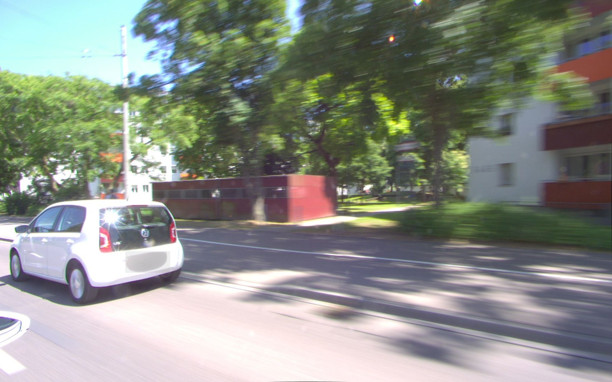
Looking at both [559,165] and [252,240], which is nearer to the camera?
[252,240]

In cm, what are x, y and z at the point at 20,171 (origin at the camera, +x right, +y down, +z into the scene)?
(-2663, -229, 2912)

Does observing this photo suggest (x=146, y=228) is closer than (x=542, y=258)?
Yes

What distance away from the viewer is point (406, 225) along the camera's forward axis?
9052 millimetres

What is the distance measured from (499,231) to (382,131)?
1650 centimetres

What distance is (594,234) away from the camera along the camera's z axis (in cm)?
704

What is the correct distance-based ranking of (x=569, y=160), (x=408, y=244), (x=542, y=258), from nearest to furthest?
(x=542, y=258), (x=408, y=244), (x=569, y=160)

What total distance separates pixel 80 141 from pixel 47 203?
39.5ft

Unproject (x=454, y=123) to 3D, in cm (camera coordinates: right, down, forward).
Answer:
(530, -251, 1118)

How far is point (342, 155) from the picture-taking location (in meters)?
24.4

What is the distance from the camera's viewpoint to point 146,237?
14.7 feet

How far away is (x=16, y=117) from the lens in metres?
19.2

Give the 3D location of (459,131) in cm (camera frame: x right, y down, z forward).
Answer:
(573, -235, 1171)

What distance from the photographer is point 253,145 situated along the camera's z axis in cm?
1384

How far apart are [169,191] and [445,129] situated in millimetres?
16635

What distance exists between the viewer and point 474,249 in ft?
23.9

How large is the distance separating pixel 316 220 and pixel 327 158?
8281mm

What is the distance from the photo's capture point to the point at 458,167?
32624mm

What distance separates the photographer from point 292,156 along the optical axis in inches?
1124

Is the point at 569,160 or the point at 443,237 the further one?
the point at 569,160

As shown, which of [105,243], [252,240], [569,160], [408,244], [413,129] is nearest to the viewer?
[105,243]

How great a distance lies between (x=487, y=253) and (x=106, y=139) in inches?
779

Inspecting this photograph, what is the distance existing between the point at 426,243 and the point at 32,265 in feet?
27.4
